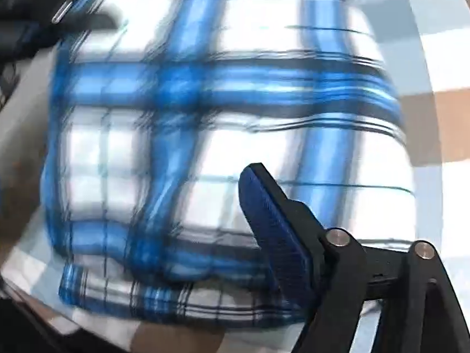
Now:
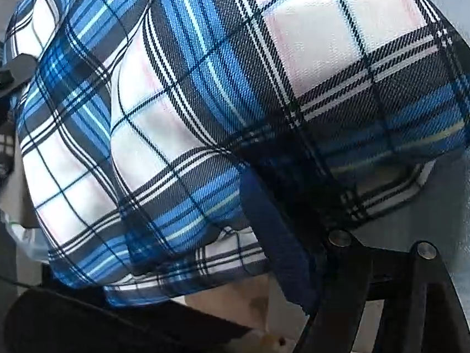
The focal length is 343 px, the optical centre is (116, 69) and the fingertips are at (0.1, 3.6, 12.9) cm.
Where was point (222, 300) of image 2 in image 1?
[167, 344]
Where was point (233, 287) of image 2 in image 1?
[191, 337]
